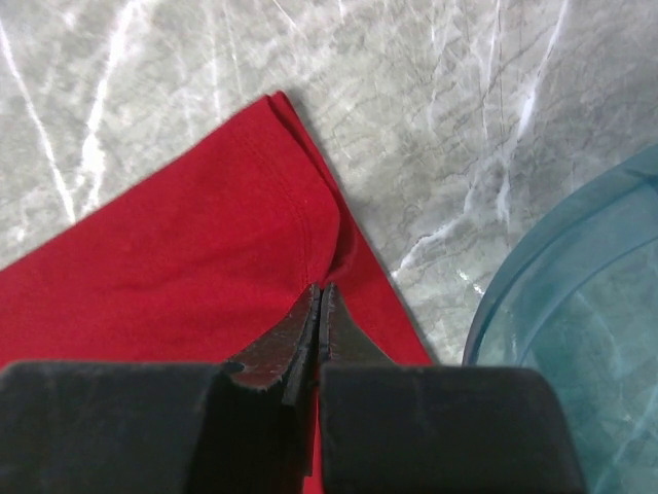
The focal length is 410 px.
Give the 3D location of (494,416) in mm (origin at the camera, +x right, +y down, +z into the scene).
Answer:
(12, 13, 31)

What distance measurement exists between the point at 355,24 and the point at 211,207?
0.114m

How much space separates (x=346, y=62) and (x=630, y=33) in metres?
0.118

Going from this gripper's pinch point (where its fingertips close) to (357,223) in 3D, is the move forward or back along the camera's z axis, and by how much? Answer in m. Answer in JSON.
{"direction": "forward", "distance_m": 0.057}

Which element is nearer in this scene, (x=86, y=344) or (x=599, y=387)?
(x=599, y=387)

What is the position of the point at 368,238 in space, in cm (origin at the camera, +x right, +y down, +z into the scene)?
(1.6, -0.4, 20.8)

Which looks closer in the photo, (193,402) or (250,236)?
(193,402)

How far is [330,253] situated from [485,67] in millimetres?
111

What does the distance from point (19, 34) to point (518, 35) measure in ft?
0.807

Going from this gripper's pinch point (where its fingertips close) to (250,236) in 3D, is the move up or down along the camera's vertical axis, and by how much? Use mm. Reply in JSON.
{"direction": "up", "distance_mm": 23}

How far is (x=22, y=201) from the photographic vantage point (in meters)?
0.236

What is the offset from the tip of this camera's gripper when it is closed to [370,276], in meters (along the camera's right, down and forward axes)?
(0.023, -0.002, 0.060)

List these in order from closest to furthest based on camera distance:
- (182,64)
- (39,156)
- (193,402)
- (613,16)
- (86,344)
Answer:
1. (193,402)
2. (613,16)
3. (182,64)
4. (39,156)
5. (86,344)

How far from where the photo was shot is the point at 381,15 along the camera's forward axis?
17.8 cm

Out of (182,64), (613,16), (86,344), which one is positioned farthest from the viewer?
(86,344)

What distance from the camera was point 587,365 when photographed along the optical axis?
207 mm

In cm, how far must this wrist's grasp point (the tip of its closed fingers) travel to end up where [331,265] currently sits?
6.0

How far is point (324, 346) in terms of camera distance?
0.089m

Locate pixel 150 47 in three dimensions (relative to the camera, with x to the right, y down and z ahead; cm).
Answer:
(-9.3, -9.8, 19.8)

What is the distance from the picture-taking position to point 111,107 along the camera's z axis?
21.0 centimetres

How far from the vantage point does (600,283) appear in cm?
19.4

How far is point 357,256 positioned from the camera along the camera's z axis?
207 millimetres

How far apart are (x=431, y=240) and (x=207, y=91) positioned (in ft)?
0.440

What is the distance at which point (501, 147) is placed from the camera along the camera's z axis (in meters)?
0.185

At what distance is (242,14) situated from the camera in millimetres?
187

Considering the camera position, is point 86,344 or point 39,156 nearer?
point 39,156

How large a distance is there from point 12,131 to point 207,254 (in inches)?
5.16
